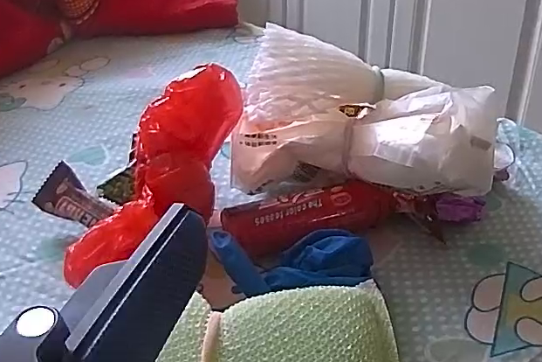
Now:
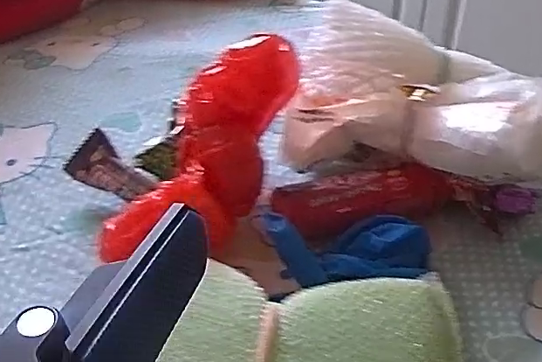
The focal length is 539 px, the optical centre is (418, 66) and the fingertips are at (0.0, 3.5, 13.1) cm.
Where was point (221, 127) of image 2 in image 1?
[169, 155]
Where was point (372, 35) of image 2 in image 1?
[308, 60]
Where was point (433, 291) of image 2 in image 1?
[369, 298]
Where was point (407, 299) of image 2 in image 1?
[340, 305]
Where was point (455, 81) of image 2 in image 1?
[389, 98]
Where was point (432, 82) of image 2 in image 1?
[369, 100]
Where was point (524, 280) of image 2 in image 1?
[469, 285]
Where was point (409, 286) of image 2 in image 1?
[344, 293]
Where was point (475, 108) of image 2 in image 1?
[403, 123]
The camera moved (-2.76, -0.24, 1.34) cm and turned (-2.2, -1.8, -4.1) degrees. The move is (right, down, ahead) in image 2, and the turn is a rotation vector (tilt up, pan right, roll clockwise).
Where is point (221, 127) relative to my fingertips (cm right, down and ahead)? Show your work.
In image 1: (169, 155)
Lens distortion: too large to triangulate
Depth by eye ≈ 24.8 cm
Right of the camera ≈ -9.6 cm
Down from the camera ≈ 3.0 cm
From the fingertips = (right, down, depth) - fingertips = (-9.6, 3.0, 24.8) - (0.0, 3.5, 13.1) = (-9.6, -0.5, 11.7) cm
If I closed now, would that point be between the fingertips? no
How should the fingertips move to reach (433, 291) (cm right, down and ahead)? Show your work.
In image 1: (369, 298)
Lens distortion: too large to triangulate
Depth by eye ≈ 20.8 cm
Right of the camera ≈ 0.6 cm
Down from the camera ≈ 9.3 cm
From the fingertips = (right, down, depth) - fingertips = (0.6, 9.3, 20.8) - (0.0, 3.5, 13.1) = (0.6, 5.8, 7.7) cm
If I closed now, would that point be between the fingertips? no
